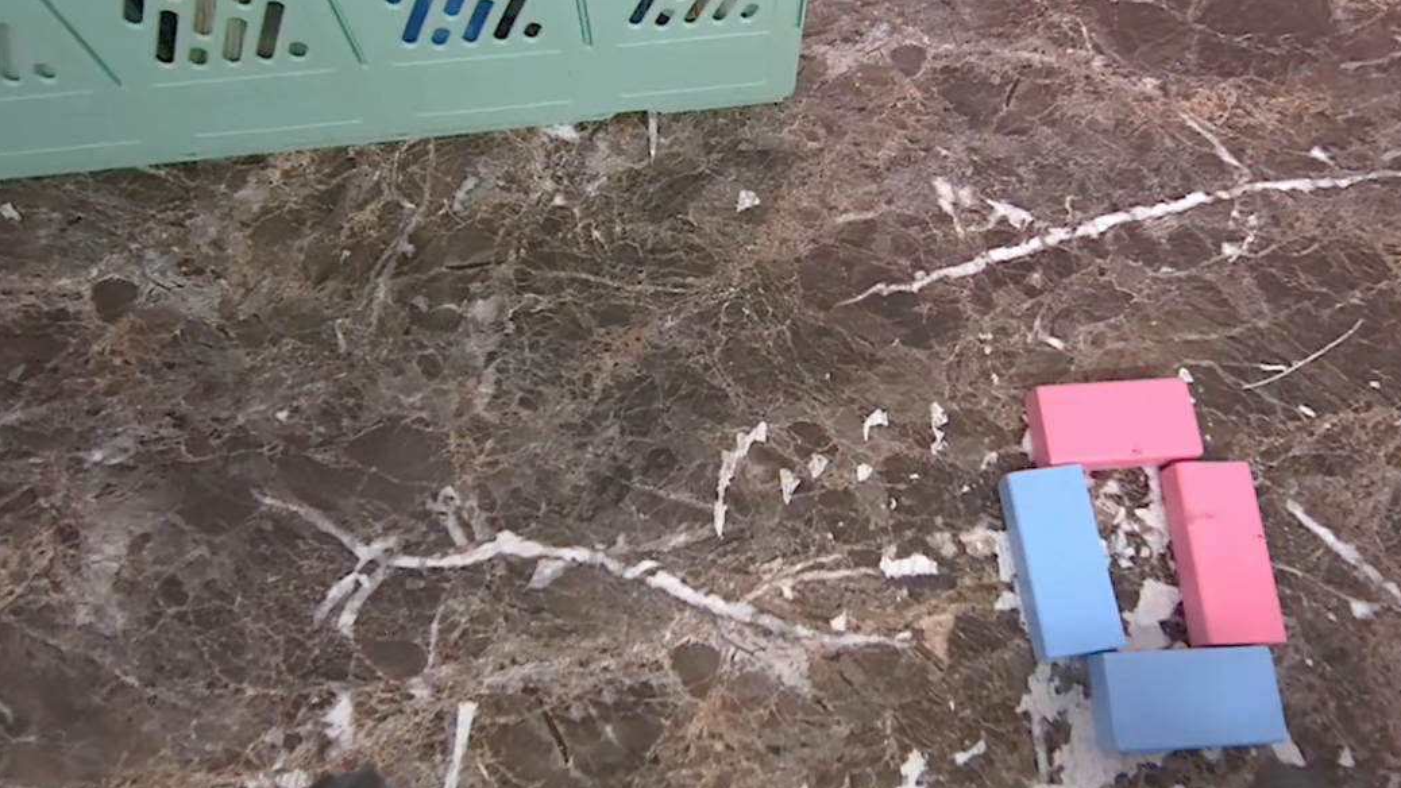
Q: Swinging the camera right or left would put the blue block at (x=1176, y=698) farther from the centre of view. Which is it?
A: left
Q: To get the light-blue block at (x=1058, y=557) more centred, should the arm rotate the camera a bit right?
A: yes
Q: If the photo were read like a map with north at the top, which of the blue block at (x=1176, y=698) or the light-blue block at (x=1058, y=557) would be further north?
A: the light-blue block
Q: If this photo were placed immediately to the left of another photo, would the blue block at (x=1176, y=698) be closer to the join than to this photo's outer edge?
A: yes
